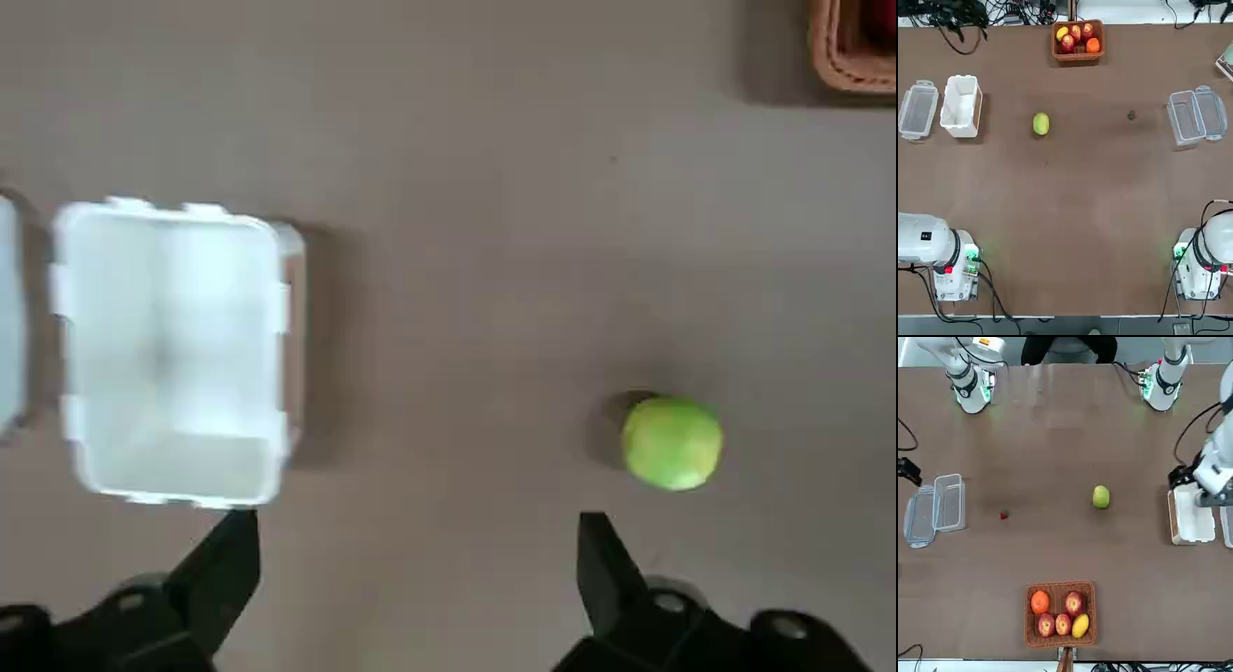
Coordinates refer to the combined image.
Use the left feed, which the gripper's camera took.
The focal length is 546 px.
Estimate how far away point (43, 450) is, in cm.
51.9
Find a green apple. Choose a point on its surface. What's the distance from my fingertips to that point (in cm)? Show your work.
Where the fingertips would meet: at (421, 519), depth ≈ 15.6 cm
Green apple: at (673, 443), depth ≈ 45.3 cm
Forward = object depth - fingertip depth = 45.3 - 15.6 = 29.7 cm
Right of the fingertips ≈ 19.4 cm
Down from the fingertips ≈ 3.3 cm
Distance = √(forward² + right² + down²) = √(29.7² + 19.4² + 3.3²) = 35.6 cm
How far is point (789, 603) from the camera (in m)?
0.570
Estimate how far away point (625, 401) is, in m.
0.516
